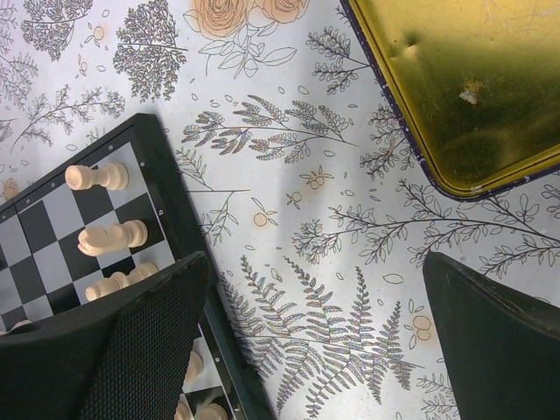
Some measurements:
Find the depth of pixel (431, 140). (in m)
around 0.174 metres
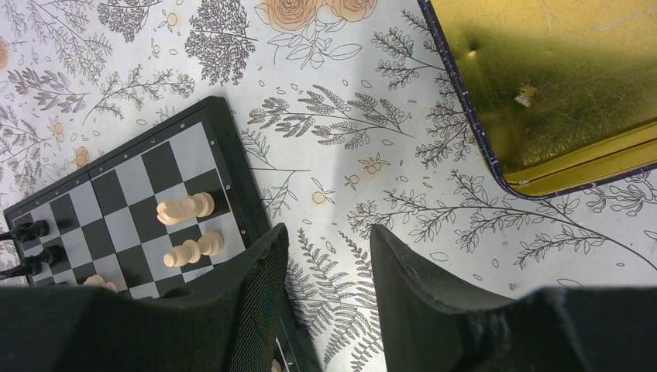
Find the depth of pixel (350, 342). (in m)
around 0.228 metres
